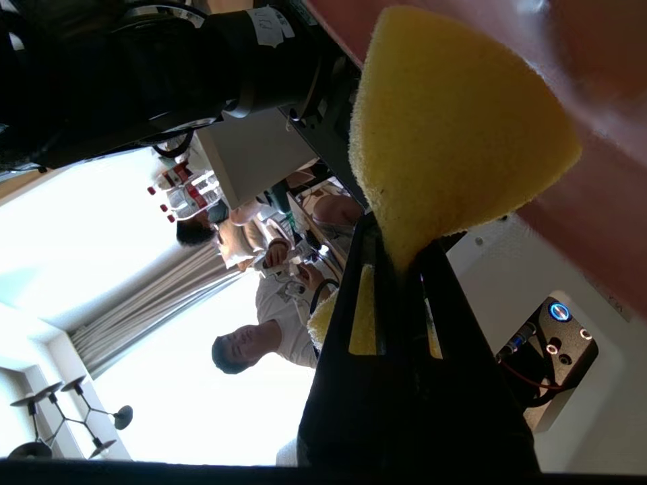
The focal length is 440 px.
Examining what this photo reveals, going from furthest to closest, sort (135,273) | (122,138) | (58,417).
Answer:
(135,273), (58,417), (122,138)

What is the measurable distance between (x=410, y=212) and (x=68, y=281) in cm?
451.2

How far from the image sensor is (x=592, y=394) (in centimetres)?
25.2

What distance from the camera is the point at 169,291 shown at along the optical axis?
4.453m

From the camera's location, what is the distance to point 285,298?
2.137 meters

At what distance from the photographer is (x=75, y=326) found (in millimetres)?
4386

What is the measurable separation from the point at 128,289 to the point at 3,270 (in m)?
1.082

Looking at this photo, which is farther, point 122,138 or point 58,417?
point 58,417

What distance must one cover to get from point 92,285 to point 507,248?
4.515 meters

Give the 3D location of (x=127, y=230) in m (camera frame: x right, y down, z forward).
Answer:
(-1.739, -0.106, 3.977)

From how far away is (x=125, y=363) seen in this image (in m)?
4.129

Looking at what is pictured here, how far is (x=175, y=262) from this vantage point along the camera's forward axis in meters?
4.561

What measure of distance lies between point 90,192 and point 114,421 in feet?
6.052

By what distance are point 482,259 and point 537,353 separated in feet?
0.483

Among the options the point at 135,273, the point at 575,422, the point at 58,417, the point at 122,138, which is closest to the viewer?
the point at 575,422

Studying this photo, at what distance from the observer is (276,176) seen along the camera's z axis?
1746 mm

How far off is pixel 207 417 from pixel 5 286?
1960mm

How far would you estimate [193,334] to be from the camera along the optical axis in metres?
4.168

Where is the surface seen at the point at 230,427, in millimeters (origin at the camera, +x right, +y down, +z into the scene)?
(-756, 1519, 3599)

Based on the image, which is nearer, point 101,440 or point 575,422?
point 575,422

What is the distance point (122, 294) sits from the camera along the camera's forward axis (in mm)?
4452

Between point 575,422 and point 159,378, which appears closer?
point 575,422

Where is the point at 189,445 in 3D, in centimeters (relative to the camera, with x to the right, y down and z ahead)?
(-108.4, 165.6, 358.5)
